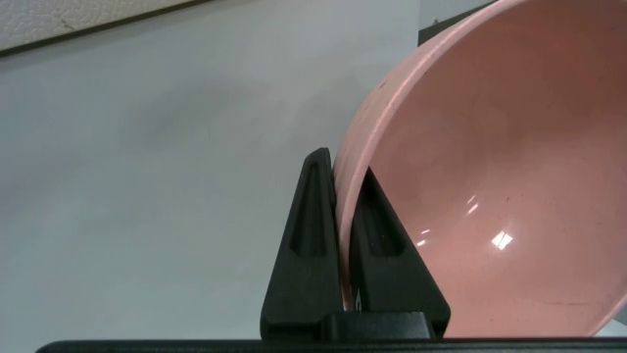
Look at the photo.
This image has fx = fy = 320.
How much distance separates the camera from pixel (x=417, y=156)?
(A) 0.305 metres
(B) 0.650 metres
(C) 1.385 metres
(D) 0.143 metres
D
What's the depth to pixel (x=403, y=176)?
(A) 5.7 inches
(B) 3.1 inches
A
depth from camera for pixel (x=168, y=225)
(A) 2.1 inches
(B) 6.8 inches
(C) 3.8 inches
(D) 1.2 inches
B
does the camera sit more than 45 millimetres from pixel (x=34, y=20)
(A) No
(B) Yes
B
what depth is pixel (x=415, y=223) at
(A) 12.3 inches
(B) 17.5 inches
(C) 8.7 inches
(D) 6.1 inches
D
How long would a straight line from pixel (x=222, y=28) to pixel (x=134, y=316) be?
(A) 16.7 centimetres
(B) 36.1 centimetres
A
